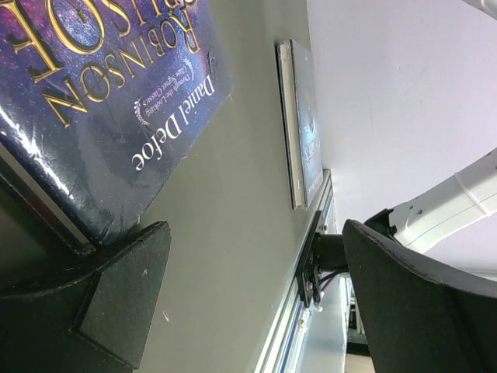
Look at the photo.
Suppose the lens faces north horizontally: is the starry book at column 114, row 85 more to the east or west of the image centre?
[a] west
[b] east
[a]
From the camera's view, which way should the gripper move to get away from the starry book: right or left?
[a] left
[b] right
[b]
